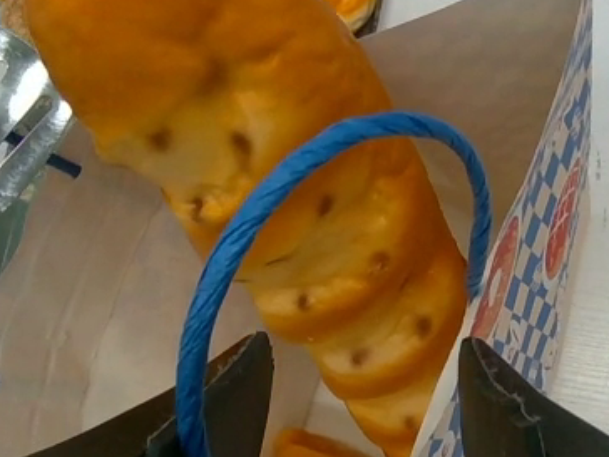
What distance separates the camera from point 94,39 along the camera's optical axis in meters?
0.152

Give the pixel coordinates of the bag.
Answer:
(532, 253)

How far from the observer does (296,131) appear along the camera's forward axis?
17.2cm

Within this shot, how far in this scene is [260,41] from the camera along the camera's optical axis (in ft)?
0.518

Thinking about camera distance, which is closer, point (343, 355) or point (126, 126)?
point (126, 126)

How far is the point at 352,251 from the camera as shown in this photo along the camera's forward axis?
0.216m

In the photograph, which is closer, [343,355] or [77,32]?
[77,32]

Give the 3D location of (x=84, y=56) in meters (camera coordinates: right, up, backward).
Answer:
(-0.048, 0.037, -0.154)

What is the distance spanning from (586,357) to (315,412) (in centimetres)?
18.1

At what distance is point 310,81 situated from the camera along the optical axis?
0.168 meters

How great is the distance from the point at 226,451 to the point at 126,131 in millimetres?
91

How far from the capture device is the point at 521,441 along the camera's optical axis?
8.2 centimetres

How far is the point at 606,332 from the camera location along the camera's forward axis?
0.396 m

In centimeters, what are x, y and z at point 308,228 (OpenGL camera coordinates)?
(0.2, 0.0, -20.3)

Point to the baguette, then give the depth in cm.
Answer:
(248, 153), 17.2 cm

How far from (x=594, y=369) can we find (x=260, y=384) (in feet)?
1.063

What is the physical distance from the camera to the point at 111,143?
0.177 meters

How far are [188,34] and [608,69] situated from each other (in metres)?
0.378
